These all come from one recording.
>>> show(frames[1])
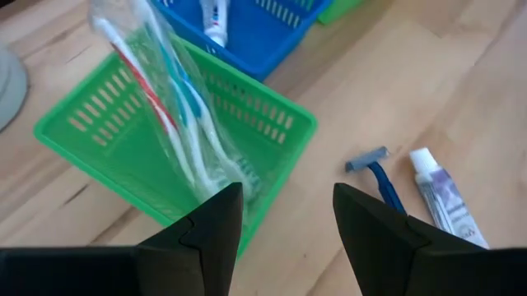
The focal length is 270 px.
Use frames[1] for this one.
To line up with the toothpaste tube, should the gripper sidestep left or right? right
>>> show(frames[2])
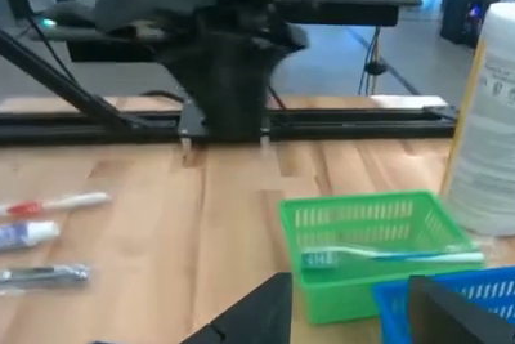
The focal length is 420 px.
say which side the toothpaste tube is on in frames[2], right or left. left
